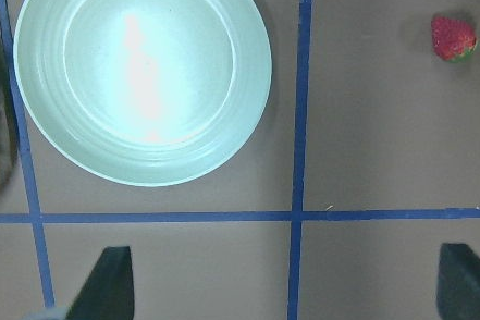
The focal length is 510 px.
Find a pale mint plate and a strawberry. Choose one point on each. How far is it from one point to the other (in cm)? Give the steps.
Pale mint plate: pixel (144, 51), depth ≈ 40.6 cm
Strawberry: pixel (453, 35), depth ≈ 38.8 cm
Offset across the image ≈ 23.9 cm
Depth offset = 40.6 - 38.8 = 1.8 cm
Total distance = sqrt(offset across the image^2 + depth offset^2) = sqrt(23.9^2 + 1.8^2) = 24.0 cm
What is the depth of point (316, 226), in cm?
47.3
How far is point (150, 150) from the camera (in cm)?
43.0
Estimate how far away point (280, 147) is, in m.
0.44
